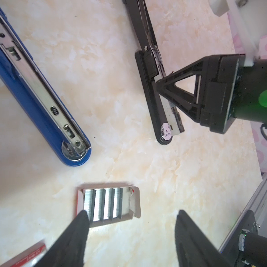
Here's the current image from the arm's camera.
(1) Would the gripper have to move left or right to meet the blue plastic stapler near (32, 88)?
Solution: Left, no doubt.
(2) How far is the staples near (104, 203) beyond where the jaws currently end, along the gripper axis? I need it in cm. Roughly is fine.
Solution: 7 cm in the pointing direction.
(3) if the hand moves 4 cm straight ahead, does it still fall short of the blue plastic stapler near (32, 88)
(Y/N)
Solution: Y
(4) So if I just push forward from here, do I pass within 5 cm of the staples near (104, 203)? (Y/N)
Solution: N
